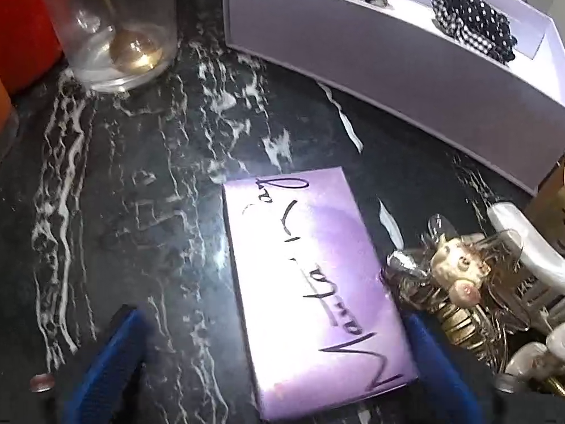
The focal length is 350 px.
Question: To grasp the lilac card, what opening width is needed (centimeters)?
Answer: 4.7

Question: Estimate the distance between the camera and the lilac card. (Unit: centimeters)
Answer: 10.0

